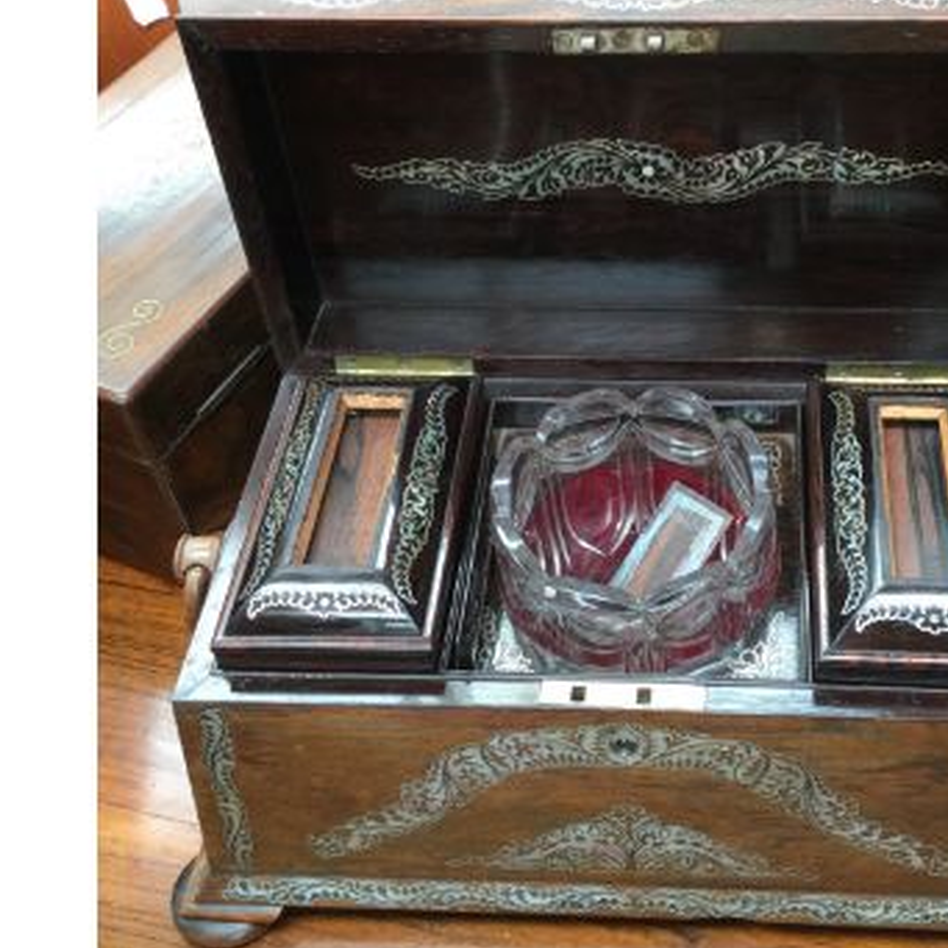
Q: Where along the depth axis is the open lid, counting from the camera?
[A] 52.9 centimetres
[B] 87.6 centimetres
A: [B]
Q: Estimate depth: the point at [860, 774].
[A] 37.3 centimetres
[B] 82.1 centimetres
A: [B]
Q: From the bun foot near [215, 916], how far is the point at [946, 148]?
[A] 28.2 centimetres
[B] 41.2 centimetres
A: [B]
